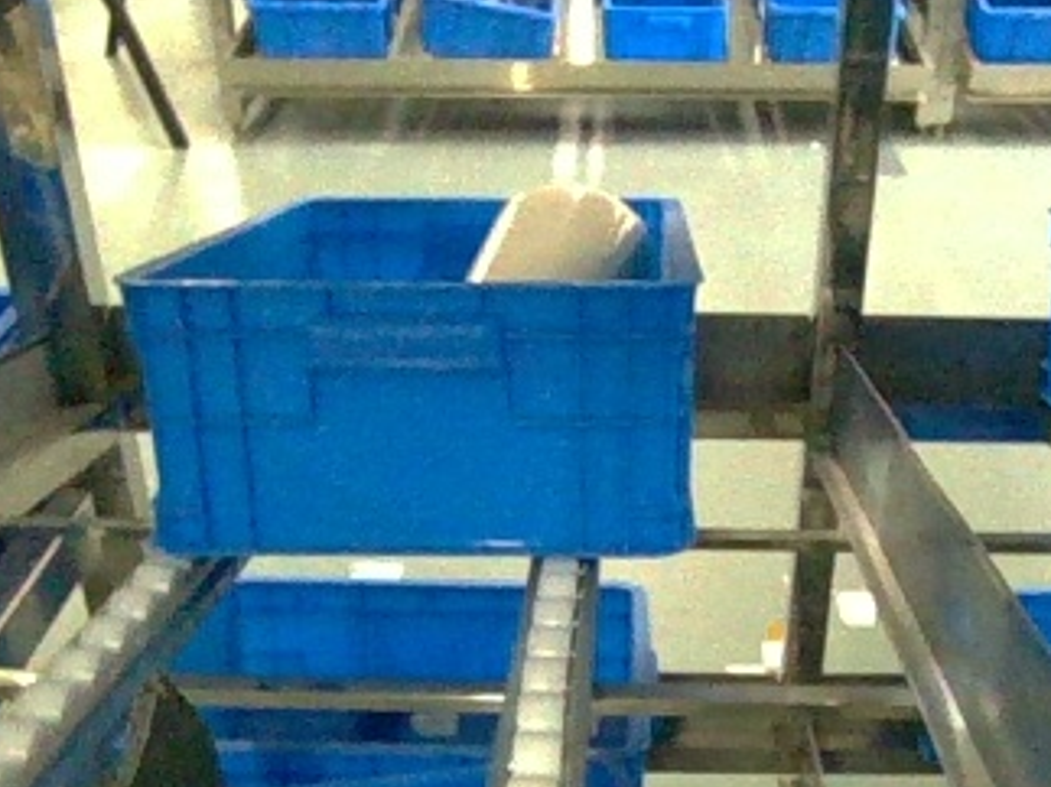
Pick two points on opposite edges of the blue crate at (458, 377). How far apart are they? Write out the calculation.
Actual size ≈ 30.3 cm
Edges: (144, 377), (691, 377)
Size in pixels = 691 − 144 = 547 px
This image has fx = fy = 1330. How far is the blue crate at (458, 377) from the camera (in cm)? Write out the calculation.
Depth = focal length × actual size / size in pixels = 1330 × 30.3 / 547 = 73.7 cm
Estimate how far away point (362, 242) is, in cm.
107.2
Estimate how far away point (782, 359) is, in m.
1.134
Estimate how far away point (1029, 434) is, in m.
1.135
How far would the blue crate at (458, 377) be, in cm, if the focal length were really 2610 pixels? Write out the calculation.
Depth = focal length × actual size / size in pixels = 2610 × 30.3 / 547 = 144.6 cm
